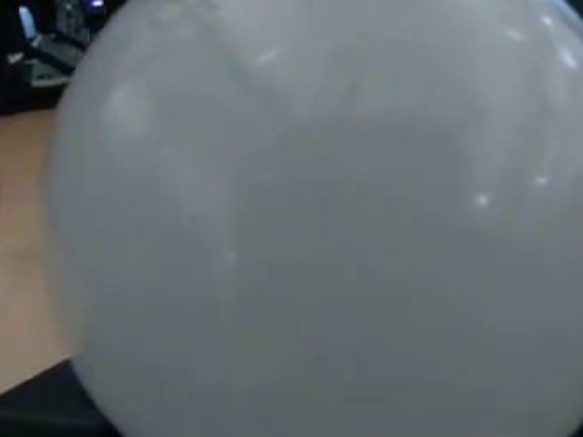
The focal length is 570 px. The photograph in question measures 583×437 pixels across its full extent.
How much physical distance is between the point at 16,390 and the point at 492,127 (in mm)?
58

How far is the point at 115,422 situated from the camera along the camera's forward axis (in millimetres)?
59

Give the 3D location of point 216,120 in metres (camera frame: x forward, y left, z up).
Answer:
(0.055, 0.007, 0.010)

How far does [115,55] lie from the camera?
0.061 m

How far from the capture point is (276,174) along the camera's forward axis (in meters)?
0.054

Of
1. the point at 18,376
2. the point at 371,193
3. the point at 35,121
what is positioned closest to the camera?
the point at 371,193

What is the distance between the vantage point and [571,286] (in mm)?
56

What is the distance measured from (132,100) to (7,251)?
0.289 m

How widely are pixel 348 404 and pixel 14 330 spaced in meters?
0.238

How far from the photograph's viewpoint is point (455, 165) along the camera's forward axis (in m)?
0.054

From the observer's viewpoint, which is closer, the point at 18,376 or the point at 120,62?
the point at 120,62

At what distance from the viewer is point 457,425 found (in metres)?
0.056

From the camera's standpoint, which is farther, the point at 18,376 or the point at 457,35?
the point at 18,376

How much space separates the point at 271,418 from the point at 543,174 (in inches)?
1.41

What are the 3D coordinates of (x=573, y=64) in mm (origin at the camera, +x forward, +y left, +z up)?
(59, -30, 17)

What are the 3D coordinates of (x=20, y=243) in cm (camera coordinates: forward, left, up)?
(31.8, 14.9, -1.3)

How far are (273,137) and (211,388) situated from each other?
2.5cm

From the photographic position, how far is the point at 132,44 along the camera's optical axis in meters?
0.060

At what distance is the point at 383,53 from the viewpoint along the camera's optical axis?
5.5 cm

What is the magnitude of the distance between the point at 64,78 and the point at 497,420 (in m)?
0.502

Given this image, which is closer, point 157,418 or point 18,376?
point 157,418

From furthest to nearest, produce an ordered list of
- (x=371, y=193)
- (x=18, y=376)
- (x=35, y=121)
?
(x=35, y=121) → (x=18, y=376) → (x=371, y=193)

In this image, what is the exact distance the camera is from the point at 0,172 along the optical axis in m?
0.402
